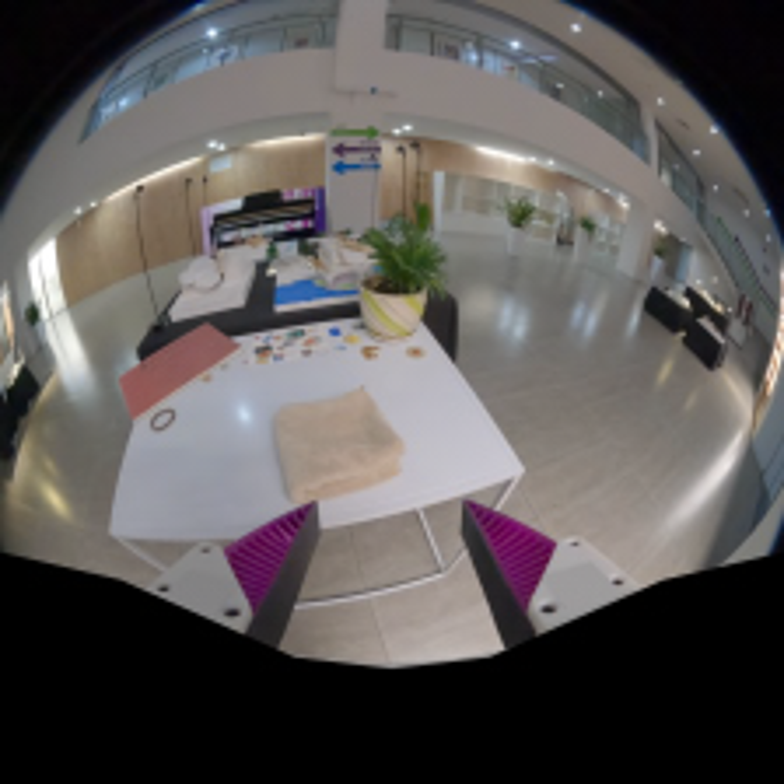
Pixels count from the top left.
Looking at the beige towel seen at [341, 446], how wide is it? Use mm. 193
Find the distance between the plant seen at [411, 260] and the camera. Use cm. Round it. 67
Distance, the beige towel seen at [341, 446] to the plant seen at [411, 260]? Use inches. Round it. 18
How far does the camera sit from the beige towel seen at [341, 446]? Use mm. 492
